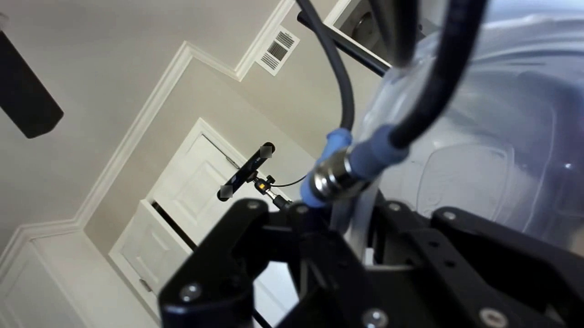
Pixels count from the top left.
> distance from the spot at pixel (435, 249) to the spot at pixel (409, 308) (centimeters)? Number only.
2.2
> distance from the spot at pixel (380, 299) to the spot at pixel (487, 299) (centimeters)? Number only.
2.3
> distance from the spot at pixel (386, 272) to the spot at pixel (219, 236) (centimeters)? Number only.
5.2
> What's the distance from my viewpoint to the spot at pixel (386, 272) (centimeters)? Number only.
9.4
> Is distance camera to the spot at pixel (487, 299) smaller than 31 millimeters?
nope
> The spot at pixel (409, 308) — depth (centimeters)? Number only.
8.2
